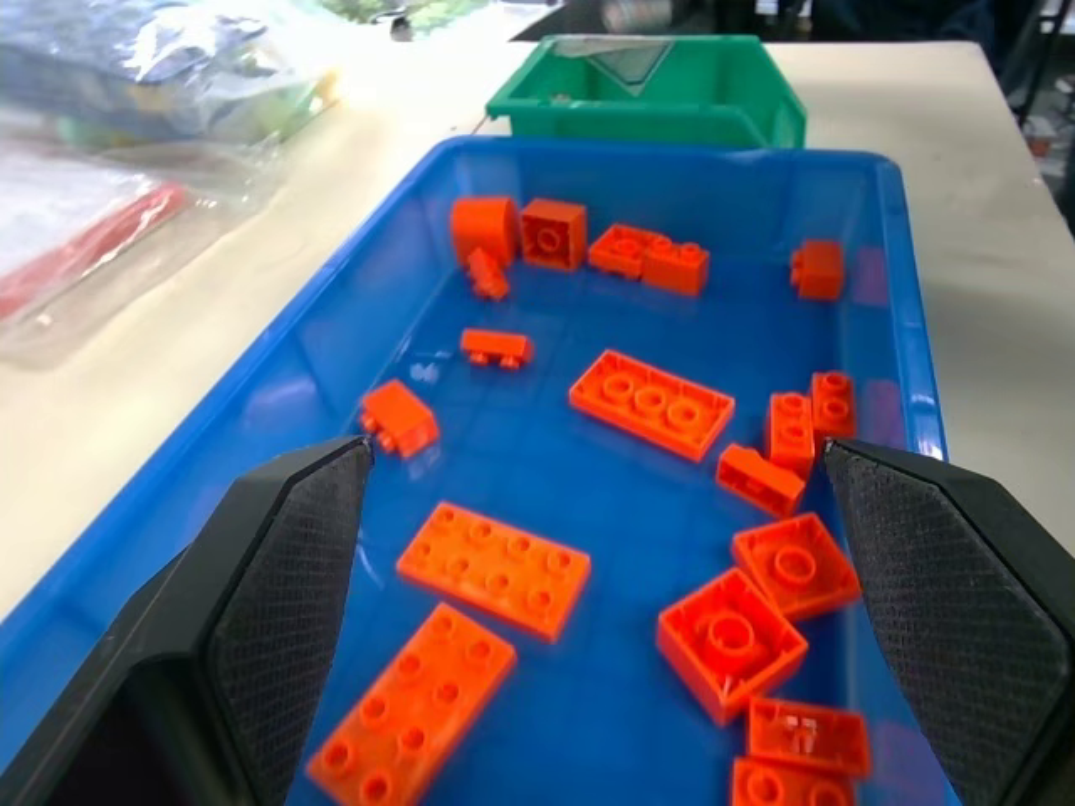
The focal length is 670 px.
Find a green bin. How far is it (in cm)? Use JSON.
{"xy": [711, 91], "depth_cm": 44.3}
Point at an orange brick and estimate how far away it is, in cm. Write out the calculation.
Location: (393, 743)
Edge pixels: (374, 684), (453, 749)
Size in the image = sqrt((453 - 374)^2 + (749 - 684)^2) = 102 px
Real size: about 2.9 cm
Distance = focal length * real size / size in the image = 670 * 2.9 / 102 = 19.0 cm
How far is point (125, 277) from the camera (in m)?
0.41
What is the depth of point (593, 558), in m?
0.23
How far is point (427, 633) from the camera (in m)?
0.20
